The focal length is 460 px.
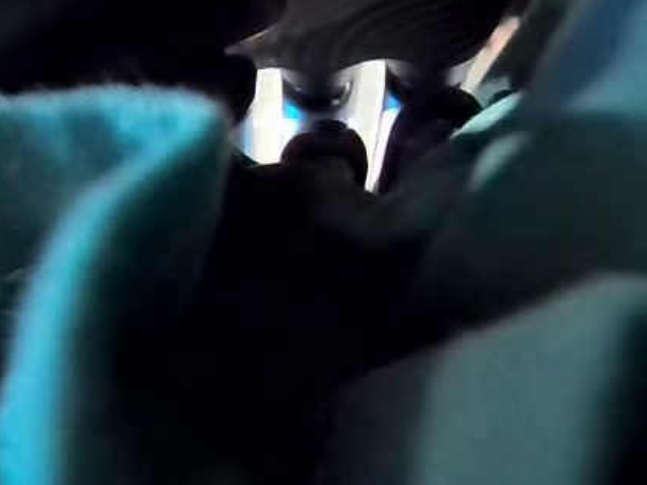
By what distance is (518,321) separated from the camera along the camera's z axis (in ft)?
0.17

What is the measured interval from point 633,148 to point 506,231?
1.8cm

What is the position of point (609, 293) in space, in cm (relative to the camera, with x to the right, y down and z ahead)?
(2.6, 0.5, 4.7)

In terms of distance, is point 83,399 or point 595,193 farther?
point 595,193

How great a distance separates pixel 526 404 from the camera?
0.04 metres

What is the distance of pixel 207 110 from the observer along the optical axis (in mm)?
62

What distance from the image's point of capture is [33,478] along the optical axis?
0.102 ft

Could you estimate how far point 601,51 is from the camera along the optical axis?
0.08 m

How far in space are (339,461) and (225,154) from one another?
0.135 ft

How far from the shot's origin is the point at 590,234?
0.07m

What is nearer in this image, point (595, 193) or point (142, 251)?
point (142, 251)

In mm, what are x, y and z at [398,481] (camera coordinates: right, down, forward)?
(7, 23, 44)

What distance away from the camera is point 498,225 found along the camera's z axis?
74mm

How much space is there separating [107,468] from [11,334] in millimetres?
29

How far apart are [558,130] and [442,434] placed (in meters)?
0.05

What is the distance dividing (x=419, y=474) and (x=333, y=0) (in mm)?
153

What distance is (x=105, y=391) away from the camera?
0.125 ft

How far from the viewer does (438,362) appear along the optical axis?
5.0cm

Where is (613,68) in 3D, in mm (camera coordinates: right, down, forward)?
(42, -25, 76)

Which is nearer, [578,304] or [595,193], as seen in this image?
[578,304]
